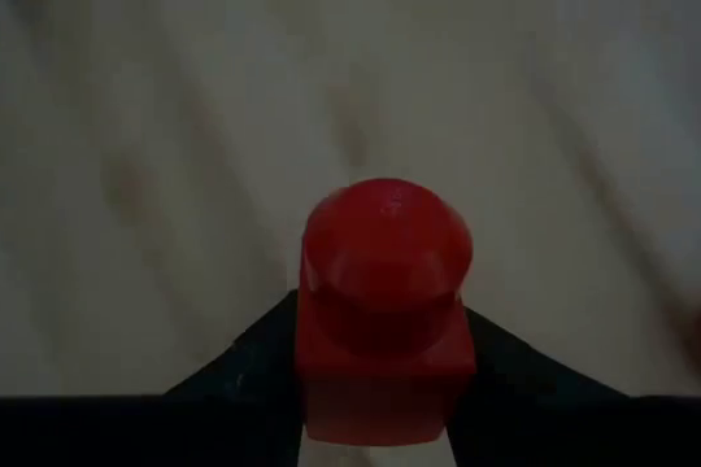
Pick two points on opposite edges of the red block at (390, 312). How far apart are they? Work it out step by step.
Real span ~ 3.1 cm
Edge pixels: (297, 312), (462, 312)
Span in pixels = 462 - 297 = 165 px
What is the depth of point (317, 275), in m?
0.067
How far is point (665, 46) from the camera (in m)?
0.181
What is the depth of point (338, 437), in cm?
8.5
